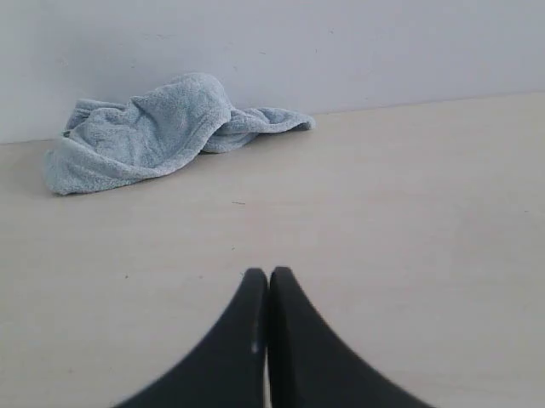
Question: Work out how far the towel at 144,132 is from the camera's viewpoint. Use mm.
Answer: roughly 596 mm

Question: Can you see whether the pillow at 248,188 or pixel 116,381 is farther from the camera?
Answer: I'd need a view that shows the pillow, and this one doesn't.

